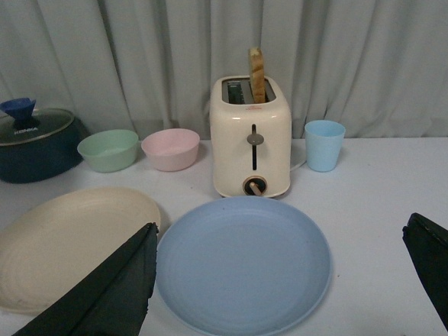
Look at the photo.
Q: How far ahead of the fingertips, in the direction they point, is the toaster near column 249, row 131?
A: It's 332 mm.
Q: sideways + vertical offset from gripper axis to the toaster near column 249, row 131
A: To center the toaster near column 249, row 131 on the tool axis, the gripper moves 1 mm to the left and 124 mm down.
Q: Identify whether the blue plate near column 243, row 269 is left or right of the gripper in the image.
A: My answer: left.
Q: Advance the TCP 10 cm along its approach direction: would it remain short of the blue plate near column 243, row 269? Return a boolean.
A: True
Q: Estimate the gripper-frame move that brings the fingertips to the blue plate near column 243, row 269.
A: Go 11 mm to the left, 256 mm down and 194 mm forward.
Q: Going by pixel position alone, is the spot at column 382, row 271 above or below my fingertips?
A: In the image, the spot at column 382, row 271 is below the fingertips.
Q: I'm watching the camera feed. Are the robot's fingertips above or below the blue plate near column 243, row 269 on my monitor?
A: In the picture, the robot's fingertips are above the blue plate near column 243, row 269.
